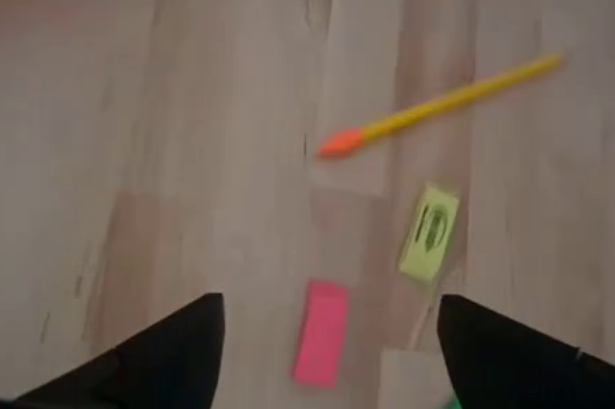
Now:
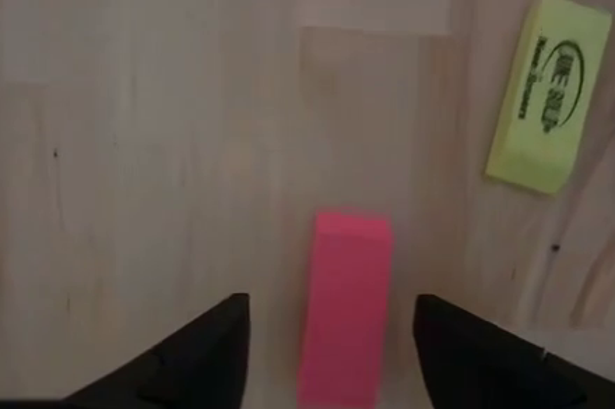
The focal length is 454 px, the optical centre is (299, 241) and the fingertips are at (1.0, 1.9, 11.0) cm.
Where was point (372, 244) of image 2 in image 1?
[340, 300]
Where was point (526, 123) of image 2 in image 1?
[418, 245]
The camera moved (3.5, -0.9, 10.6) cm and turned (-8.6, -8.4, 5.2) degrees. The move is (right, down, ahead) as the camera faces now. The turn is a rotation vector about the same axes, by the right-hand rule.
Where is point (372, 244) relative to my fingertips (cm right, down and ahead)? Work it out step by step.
In image 1: (340, 300)
Lens distortion: small
Without the rotation = (340, 300) rotated by (8.6, 8.4, -5.2) degrees = (410, 225)
Shift in x = 410 - 372 = 38 px
Pixels from centre = 410 - 299 = 111 px
Depth = (focal length * move right - pixels from centre * move ahead) / shift = (454 * 3.5 - 111 * 10.6) / 38 = (1589 - 1176.6) / 38 = 412.4 / 38 = 10.9 cm
Right of the camera = (x - centre x) * depth / focal length = (372 - 299) * 10.9 / 454 = 1.8 cm
Down from the camera = (y - centre y) * depth / focal length = (244 - 241) * 10.9 / 454 = 0.1 cm
From the fingertips = (right, down, depth) - fingertips = (1.8, 0.1, 10.9) - (1.0, 1.9, 11.0) = (0.8, -1.8, -0.1) cm
Between the fingers? maybe
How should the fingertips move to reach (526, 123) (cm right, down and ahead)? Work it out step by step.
In image 1: (418, 245)
Lens distortion: small
Without the rotation = (418, 245) rotated by (8.6, 8.4, -5.2) degrees = (491, 160)
Shift in y = 160 - 123 = 37 px
Pixels from centre = 160 - 241 = -81 px
Depth = (focal length * move down - pixels from centre * move ahead) / shift = (454 * (-0.9) - (-81) * 10.6) / 37 = (-408.6 - (-858.6)) / 37 = 450 / 37 = 12.2 cm
Right of the camera = (x - centre x) * depth / focal length = (526 - 299) * 12.2 / 454 = 6.1 cm
Down from the camera = (y - centre y) * depth / focal length = (123 - 241) * 12.2 / 454 = -3.2 cm
From the fingertips = (right, down, depth) - fingertips = (6.1, -3.2, 12.2) - (1.0, 1.9, 11.0) = (5.1, -5.1, 1.2) cm
Between the fingers? no
